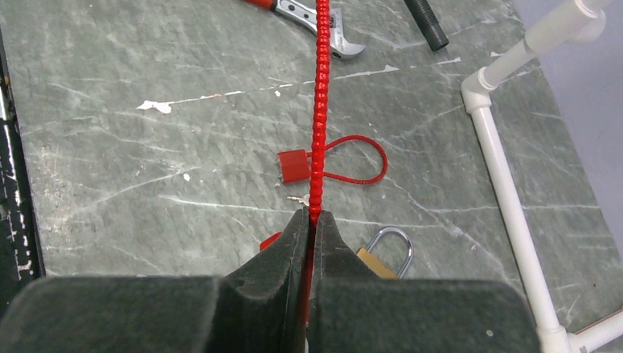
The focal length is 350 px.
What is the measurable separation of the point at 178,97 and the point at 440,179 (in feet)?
1.10

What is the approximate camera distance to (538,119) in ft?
1.73

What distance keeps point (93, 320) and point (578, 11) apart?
0.44 metres

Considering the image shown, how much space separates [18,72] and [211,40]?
0.19 meters

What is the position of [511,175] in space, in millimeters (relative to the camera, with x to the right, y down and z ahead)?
(288, -1, 486)

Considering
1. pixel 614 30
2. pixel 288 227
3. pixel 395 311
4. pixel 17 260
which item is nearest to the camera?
pixel 395 311

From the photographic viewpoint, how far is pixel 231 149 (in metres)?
0.39

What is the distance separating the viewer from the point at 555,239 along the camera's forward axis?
482 mm

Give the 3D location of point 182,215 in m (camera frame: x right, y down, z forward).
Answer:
(-0.130, 0.040, 0.360)

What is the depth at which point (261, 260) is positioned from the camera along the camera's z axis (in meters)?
0.09

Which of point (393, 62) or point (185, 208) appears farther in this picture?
point (393, 62)

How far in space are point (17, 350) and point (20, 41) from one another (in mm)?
447

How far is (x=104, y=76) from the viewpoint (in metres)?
0.37

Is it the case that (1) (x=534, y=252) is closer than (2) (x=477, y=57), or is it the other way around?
(1) (x=534, y=252)

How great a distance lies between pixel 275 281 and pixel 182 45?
392 mm

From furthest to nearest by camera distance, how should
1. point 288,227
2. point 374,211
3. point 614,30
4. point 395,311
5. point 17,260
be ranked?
point 614,30
point 374,211
point 17,260
point 288,227
point 395,311

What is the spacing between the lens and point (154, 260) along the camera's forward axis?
0.34 meters

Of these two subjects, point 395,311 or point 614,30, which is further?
point 614,30

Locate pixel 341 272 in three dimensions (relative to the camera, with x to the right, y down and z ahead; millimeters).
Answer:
(7, 23, 83)

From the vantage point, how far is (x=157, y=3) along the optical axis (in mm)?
405

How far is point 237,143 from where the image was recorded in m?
0.39

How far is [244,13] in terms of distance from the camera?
1.417 feet

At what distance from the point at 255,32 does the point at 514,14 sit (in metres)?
0.44
